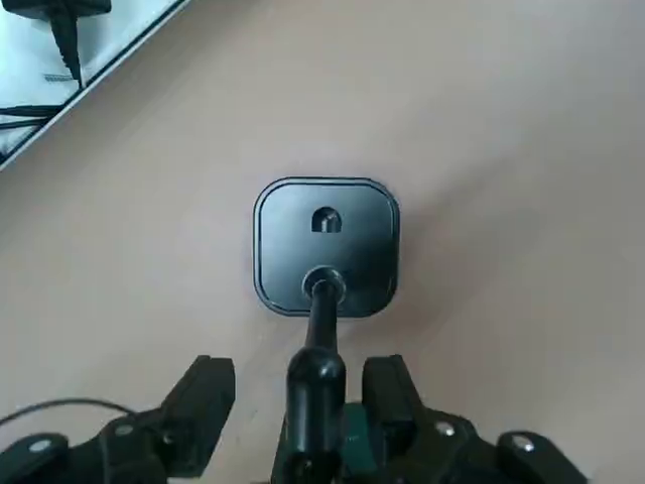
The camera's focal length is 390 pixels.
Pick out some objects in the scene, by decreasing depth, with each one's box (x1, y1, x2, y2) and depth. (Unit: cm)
1. white tray: [0, 0, 188, 167], 34.8 cm
2. black square-base stand: [254, 177, 399, 318], 33.4 cm

